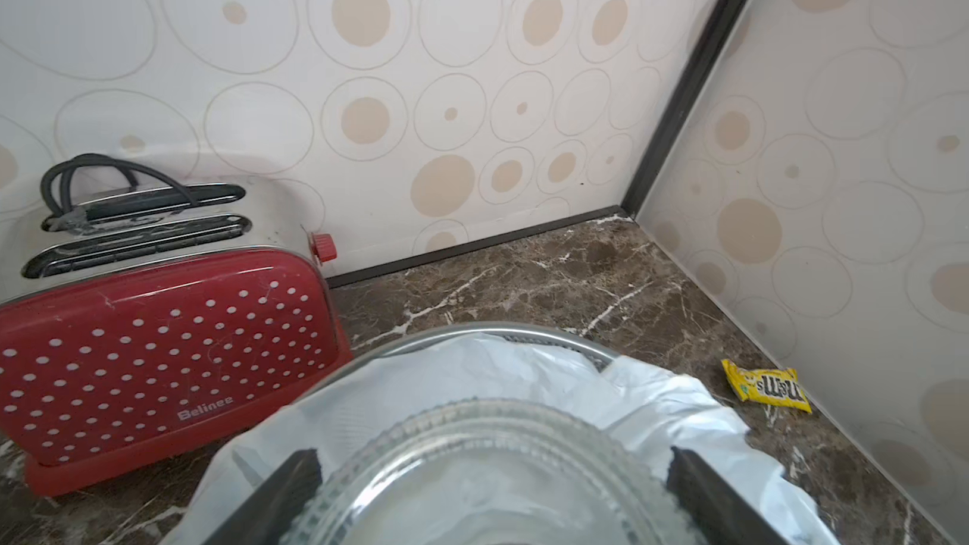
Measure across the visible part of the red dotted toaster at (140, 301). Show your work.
Actual span: about 23.8 cm
Edge pixels: (103, 196), (192, 448)
Span in the image = sqrt((192 - 103)^2 + (448 - 196)^2) = 267 px
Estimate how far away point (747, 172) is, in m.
0.65
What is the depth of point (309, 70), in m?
0.42
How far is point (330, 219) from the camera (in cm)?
54.8
